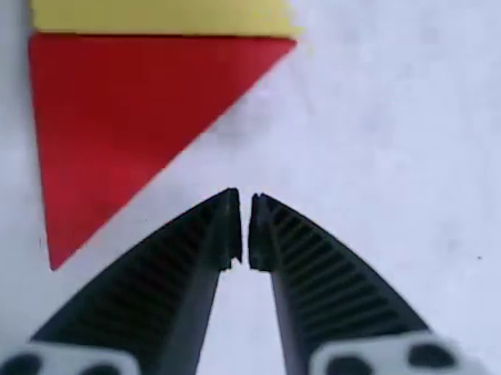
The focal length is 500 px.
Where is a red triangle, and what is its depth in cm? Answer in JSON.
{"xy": [122, 102], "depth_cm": 13.7}
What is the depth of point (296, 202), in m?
0.150
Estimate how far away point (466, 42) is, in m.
0.140
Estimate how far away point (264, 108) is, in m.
0.142
